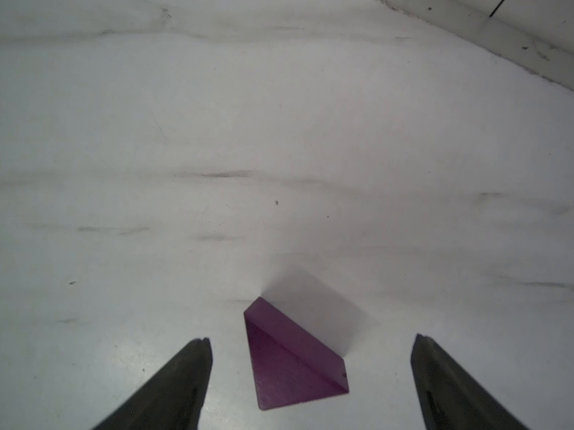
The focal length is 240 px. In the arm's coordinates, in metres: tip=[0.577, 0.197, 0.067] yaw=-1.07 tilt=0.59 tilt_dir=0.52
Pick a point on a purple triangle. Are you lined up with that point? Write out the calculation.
Purple triangle: pixel (290, 364)
Where the gripper would land: (314, 319)
Error right in the image ≈ -0.010 m
Error up in the image ≈ -0.010 m
Image right, in the arm's axes = (cos(yaw), sin(yaw)) = (cos(-1.07), sin(-1.07)) = (0.480, -0.877)
Image up, in the arm's axes = (-sin(yaw), cos(yaw)) = (0.877, 0.480)
Move = error right · image right + error up · image up = -0.010 · (0.480, -0.877) + (-0.010) · (0.877, 0.480) = (-0.014, 0.004) m
Goal = tip + move = (0.577, 0.197) + (-0.014, 0.004) = (0.563, 0.201) m
Distance to move = √((-0.014)² + 0.004²) = 0.015 m
Lined up (within 0.02 m)? 0.015 < 0.02, so yes
